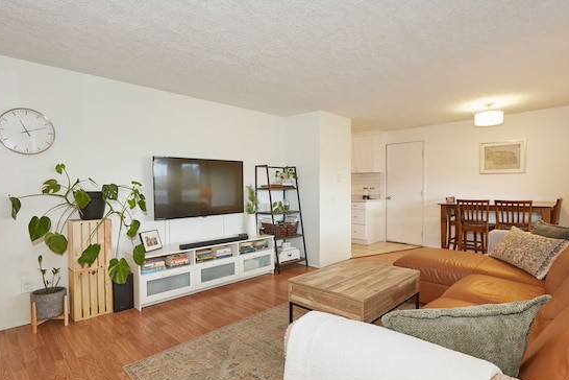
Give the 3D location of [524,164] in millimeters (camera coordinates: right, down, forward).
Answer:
(3686, -388, 4723)

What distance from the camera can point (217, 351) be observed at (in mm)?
2200

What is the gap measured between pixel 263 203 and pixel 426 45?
2.96 m

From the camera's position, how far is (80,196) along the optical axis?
2.64 meters

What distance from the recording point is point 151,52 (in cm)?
253

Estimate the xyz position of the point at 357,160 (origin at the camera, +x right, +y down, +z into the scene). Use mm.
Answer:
(1553, -621, 6538)

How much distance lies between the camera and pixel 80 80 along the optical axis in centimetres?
299

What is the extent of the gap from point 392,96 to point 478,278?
232cm

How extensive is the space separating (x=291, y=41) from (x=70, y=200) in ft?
8.02

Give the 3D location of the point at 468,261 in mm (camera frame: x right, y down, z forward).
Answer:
(1676, 652, 2787)

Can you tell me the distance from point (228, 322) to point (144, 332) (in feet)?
2.23

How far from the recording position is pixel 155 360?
6.84 feet

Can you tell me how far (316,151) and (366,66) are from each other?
1.76m

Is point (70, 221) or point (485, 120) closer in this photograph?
point (70, 221)

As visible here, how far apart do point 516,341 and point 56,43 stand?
3.21 meters

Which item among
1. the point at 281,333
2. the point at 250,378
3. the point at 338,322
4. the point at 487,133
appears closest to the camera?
the point at 338,322

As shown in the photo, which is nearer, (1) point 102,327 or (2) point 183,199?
(1) point 102,327

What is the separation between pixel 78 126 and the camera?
9.75ft

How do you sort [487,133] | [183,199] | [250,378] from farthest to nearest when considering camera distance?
1. [487,133]
2. [183,199]
3. [250,378]

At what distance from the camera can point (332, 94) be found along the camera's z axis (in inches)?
144

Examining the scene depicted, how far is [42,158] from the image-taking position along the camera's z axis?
9.13ft

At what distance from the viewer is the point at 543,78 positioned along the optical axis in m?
3.18

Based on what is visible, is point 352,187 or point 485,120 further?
point 352,187
